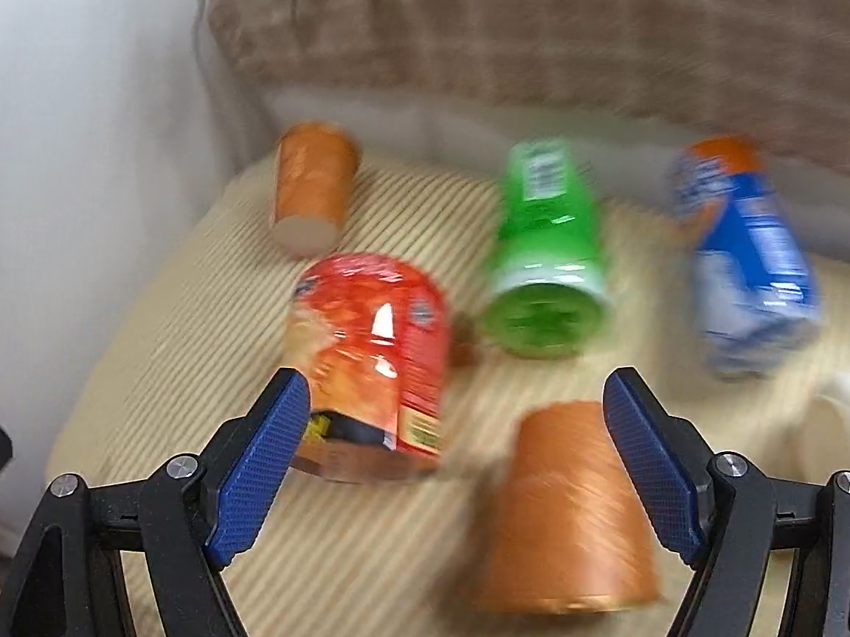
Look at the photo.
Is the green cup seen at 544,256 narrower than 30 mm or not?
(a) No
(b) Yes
a
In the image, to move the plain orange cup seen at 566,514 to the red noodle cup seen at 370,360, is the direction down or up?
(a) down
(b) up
b
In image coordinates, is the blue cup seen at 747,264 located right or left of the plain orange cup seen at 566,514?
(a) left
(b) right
b
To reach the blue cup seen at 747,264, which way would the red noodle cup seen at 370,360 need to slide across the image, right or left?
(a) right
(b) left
a
